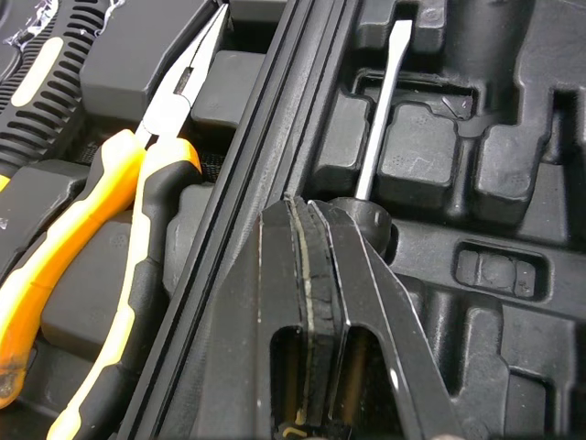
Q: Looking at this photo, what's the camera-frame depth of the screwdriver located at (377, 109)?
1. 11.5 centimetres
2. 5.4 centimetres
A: 1.
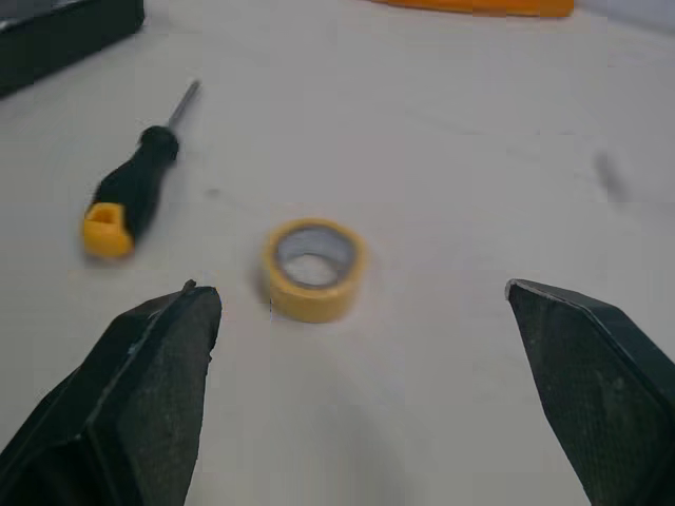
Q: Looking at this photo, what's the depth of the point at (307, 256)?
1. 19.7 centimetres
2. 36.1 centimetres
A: 1.
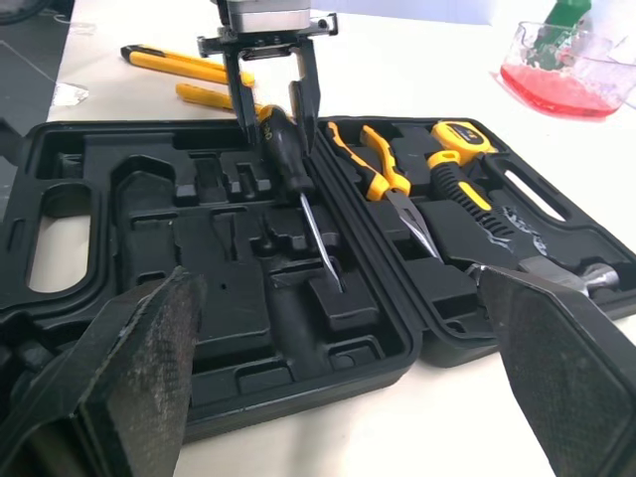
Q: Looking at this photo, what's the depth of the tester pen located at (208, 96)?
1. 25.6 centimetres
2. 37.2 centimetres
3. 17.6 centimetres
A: 2.
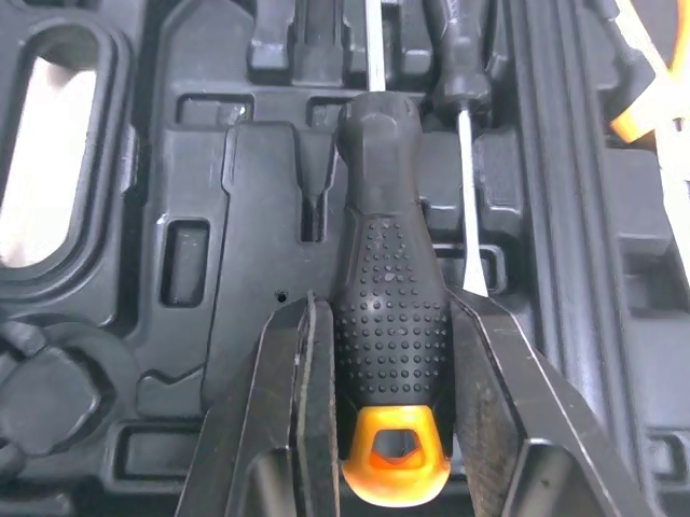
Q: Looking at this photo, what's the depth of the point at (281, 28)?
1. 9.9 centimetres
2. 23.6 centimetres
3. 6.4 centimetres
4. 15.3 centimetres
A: 4.
